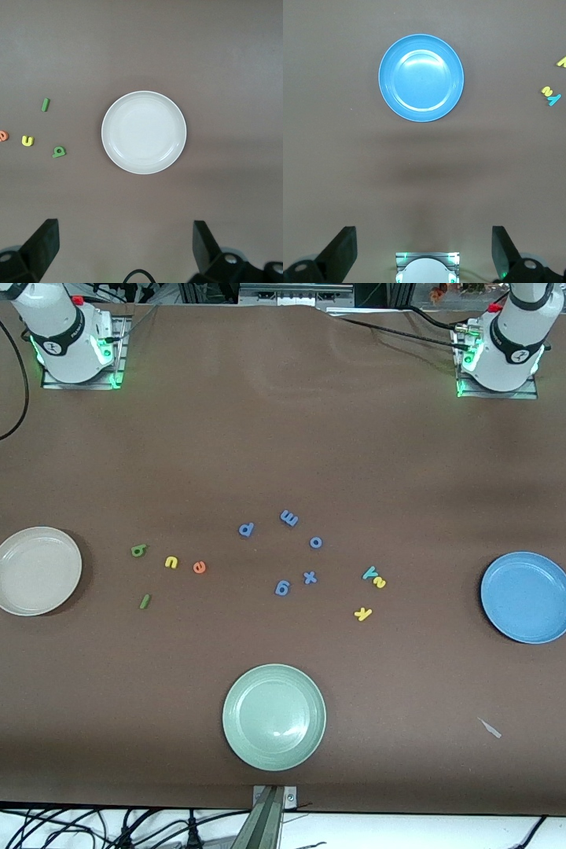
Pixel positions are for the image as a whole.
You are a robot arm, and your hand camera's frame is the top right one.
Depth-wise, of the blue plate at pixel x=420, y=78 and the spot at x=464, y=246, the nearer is the blue plate at pixel x=420, y=78.
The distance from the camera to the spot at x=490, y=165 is 61 centimetres.
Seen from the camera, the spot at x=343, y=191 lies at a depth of 66 centimetres.
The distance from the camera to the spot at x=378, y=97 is 58 centimetres.
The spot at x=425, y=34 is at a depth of 51 centimetres.
